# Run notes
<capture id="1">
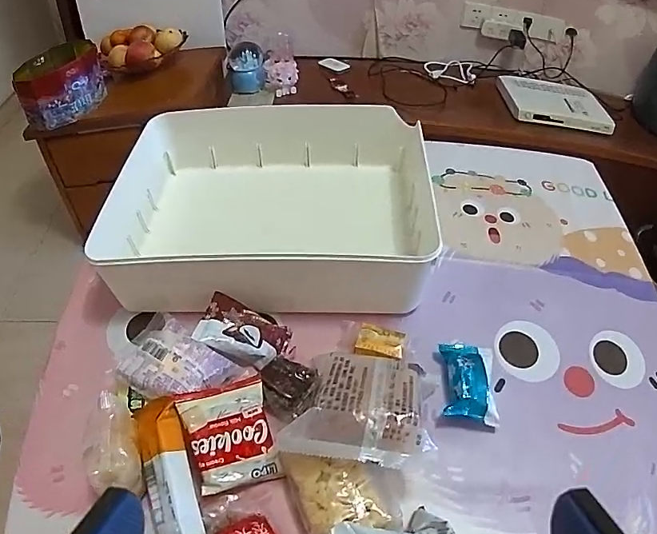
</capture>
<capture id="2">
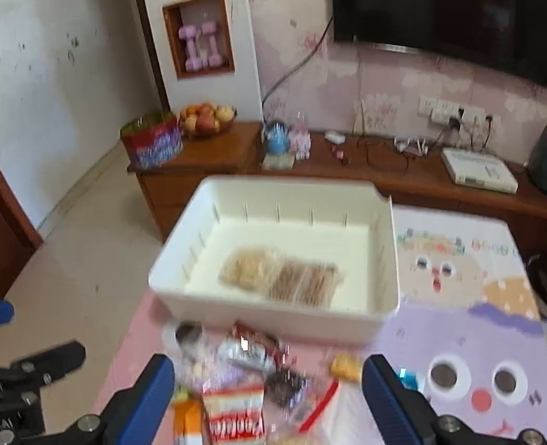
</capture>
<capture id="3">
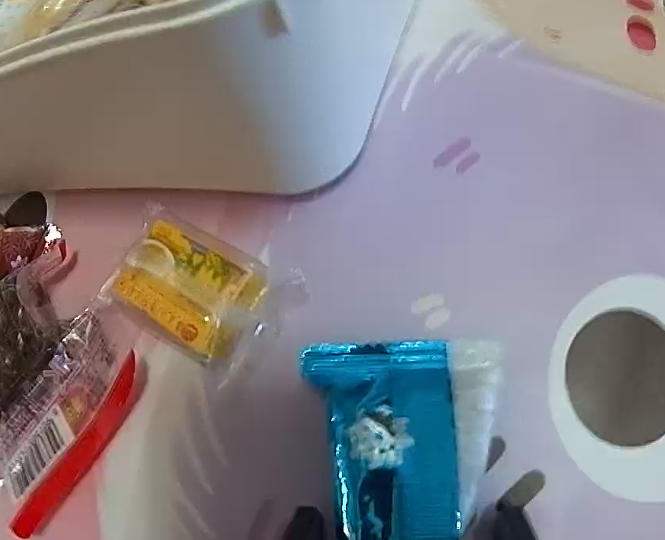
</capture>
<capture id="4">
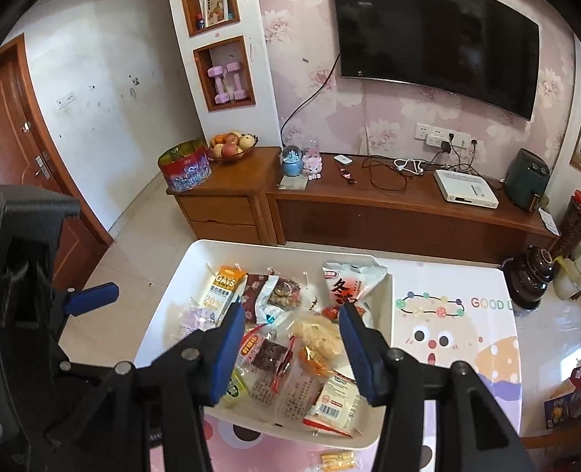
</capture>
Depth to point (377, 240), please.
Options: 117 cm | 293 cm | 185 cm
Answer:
117 cm
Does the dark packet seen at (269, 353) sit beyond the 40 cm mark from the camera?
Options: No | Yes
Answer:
No
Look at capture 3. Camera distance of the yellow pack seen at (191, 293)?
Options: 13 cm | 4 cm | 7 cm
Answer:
13 cm
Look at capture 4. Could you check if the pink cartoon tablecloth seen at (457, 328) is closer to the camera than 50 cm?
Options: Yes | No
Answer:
Yes
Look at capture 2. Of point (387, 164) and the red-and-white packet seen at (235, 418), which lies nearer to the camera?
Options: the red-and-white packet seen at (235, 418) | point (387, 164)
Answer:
the red-and-white packet seen at (235, 418)
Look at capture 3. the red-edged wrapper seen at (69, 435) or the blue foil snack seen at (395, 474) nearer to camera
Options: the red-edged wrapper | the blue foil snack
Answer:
the blue foil snack
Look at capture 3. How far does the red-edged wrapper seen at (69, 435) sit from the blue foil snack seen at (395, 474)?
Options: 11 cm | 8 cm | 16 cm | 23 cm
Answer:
11 cm
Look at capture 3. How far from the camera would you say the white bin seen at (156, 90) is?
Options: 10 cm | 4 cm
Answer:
10 cm
